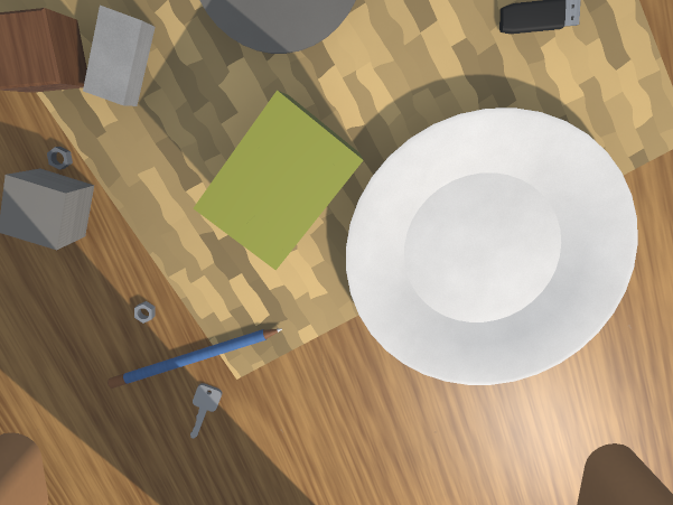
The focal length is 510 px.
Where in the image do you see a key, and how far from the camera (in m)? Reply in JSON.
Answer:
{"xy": [205, 403], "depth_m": 0.380}

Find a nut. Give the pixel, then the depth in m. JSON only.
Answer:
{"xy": [141, 315], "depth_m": 0.363}

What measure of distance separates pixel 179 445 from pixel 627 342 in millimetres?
345

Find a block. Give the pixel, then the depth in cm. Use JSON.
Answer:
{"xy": [278, 180], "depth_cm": 27.7}

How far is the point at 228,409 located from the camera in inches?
15.15

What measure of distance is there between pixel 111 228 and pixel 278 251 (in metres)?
0.14

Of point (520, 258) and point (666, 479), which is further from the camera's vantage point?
point (666, 479)

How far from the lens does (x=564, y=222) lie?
340 millimetres

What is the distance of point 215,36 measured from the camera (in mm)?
316

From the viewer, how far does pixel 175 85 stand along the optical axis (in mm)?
324

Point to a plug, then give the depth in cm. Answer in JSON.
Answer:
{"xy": [539, 16], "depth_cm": 30.6}

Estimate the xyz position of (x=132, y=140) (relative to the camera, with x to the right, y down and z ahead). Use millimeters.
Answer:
(-135, -74, 333)

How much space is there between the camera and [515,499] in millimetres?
404

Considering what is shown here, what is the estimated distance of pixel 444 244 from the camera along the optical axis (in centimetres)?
34.6

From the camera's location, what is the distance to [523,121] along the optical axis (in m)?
0.31

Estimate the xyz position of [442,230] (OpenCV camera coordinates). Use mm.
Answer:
(71, -15, 343)

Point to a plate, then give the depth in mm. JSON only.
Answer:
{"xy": [492, 246], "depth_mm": 346}

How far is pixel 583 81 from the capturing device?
323 mm

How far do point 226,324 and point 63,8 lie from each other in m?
0.23

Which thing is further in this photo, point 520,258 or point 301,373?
point 301,373

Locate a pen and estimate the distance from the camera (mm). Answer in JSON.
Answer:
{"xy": [192, 357], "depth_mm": 365}

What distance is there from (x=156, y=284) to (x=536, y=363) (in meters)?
0.27
